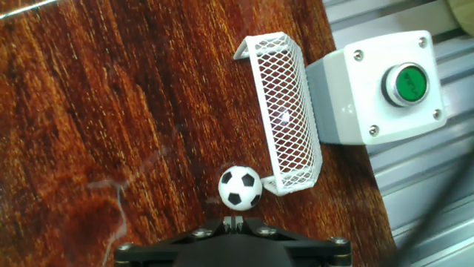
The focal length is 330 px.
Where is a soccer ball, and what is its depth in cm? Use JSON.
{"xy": [239, 182], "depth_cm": 25.6}
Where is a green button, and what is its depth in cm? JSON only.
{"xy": [412, 85], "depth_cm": 22.3}
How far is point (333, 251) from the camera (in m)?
0.12
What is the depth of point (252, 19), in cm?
29.0
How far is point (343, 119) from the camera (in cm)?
24.8
